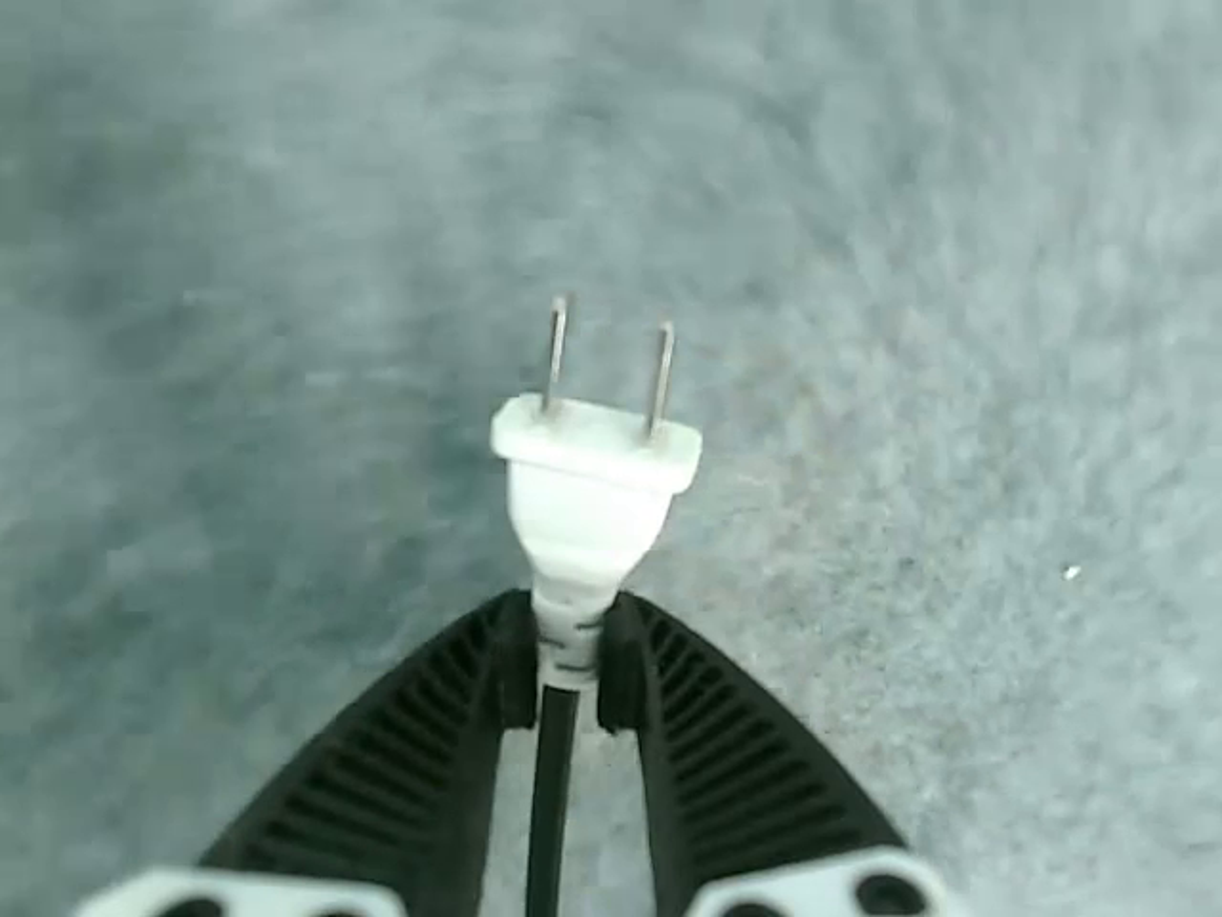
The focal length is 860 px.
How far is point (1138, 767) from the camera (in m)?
0.15
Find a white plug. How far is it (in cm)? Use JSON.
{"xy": [596, 472], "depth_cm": 11.0}
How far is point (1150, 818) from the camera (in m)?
0.16
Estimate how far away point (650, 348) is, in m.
0.14
